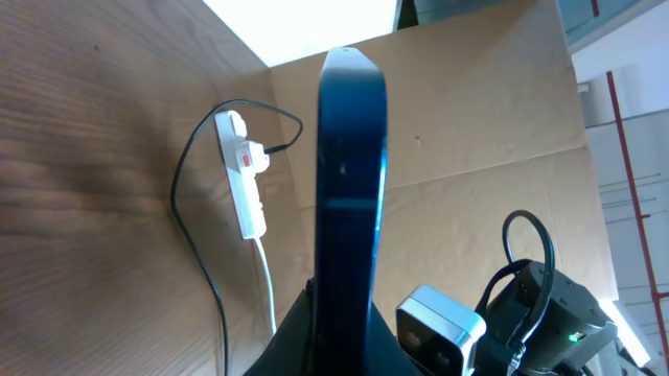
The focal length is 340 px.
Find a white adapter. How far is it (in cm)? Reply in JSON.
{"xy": [245, 157], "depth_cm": 51.8}
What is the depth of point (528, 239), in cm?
86.6
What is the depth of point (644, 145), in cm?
252.5
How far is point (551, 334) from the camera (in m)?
0.219
